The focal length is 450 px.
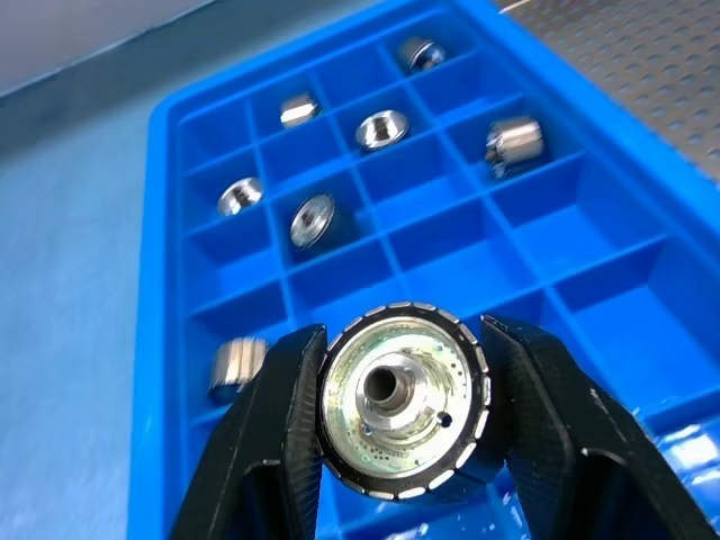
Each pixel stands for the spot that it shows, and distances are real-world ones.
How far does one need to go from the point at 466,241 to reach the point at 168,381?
141 mm

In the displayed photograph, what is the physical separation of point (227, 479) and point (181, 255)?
0.168 m

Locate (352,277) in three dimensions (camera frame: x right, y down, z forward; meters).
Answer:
(-0.004, 0.002, 0.210)

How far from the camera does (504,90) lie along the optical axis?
0.234 meters

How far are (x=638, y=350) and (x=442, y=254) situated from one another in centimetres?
9.0

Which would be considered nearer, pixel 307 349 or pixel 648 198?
pixel 307 349

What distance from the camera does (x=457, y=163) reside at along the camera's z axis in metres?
0.214

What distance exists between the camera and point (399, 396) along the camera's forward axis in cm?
8.3

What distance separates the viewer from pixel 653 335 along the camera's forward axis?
0.167 metres

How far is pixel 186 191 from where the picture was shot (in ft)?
0.791

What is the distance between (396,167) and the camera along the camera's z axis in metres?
0.231

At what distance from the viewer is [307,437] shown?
79 millimetres

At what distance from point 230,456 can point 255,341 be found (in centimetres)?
12.4

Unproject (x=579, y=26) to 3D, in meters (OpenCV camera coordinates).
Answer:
(0.148, -0.168, 0.298)

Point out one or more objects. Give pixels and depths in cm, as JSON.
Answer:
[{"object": "metal rollers", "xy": [402, 410], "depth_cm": 8.4}]

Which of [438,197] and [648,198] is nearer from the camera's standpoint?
[648,198]

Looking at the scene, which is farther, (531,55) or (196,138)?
(196,138)

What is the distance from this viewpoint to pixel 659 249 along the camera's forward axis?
158mm
